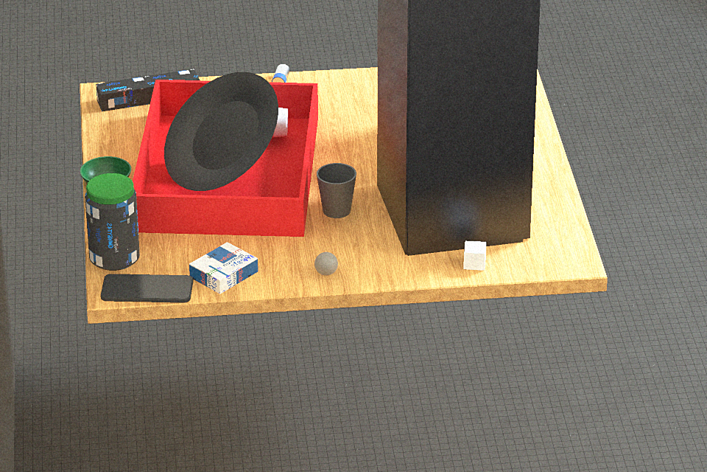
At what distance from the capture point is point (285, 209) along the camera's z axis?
4368 mm

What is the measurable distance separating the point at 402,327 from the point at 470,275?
3.337 ft

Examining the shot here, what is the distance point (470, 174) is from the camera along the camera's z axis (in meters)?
4.28

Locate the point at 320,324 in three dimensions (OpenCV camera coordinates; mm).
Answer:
(-68, 185, 5312)

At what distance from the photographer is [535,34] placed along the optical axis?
163.96 inches

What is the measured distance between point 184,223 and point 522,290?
59.7cm

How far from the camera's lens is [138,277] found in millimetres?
4280

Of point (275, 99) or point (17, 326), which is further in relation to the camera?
point (17, 326)

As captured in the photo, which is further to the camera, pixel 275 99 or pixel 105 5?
pixel 105 5

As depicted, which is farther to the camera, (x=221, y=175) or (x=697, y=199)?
(x=697, y=199)

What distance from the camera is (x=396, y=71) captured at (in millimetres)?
4239

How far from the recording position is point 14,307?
211.25 inches

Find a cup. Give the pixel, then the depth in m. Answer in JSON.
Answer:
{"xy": [336, 189], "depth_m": 4.402}

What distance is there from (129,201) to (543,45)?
2259 mm

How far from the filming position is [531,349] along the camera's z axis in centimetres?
523.6

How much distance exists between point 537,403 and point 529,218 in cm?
81.0

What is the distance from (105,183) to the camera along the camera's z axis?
426.6cm

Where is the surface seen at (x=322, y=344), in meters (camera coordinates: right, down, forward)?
(-0.065, 0.224, 5.253)

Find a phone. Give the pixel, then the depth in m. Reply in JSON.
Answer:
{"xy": [146, 287], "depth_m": 4.254}
